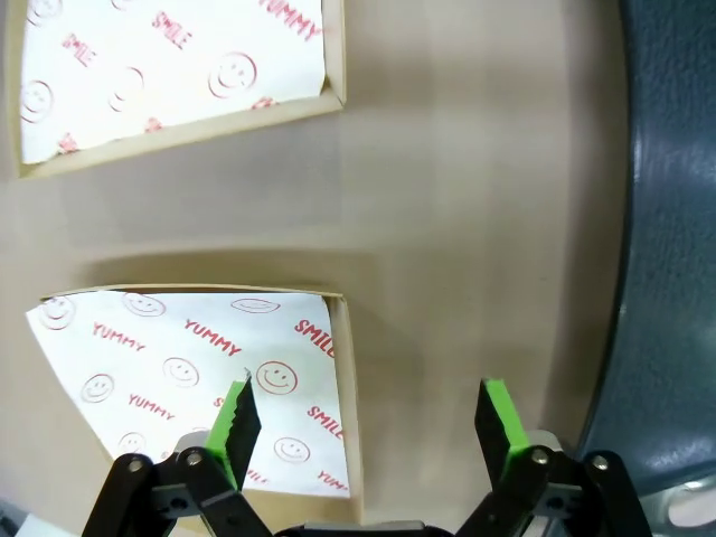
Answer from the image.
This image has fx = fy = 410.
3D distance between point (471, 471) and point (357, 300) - 0.105 m
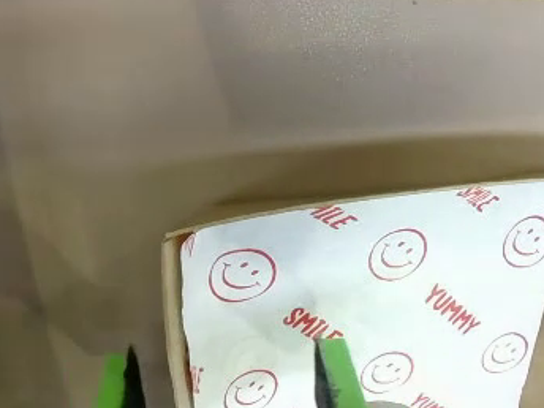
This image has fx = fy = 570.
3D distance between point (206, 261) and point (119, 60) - 0.057 m
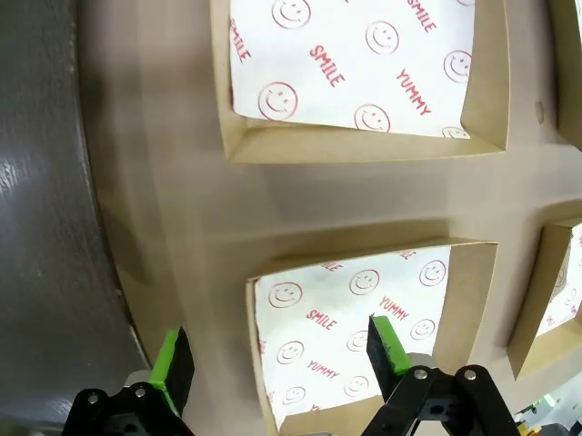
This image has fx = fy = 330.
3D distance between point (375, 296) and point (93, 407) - 0.161 m
